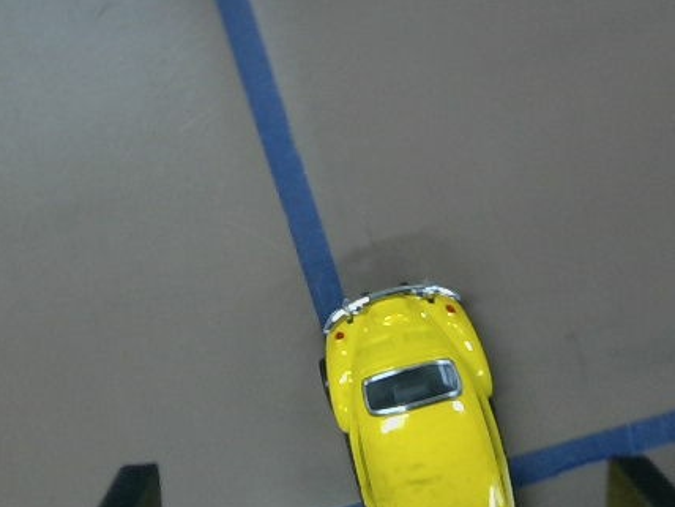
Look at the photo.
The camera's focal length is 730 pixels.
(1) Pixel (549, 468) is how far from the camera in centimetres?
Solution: ~23.8 centimeters.
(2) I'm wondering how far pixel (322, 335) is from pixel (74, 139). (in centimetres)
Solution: ~9.9 centimeters.
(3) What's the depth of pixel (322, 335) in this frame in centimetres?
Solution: ~23.3 centimeters.
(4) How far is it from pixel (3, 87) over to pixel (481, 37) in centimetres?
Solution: ~14.8 centimeters.
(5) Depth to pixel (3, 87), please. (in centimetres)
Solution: ~22.4 centimeters.
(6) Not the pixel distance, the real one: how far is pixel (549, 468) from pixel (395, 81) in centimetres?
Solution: ~13.1 centimeters.
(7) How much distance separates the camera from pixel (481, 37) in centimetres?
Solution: ~21.9 centimeters.
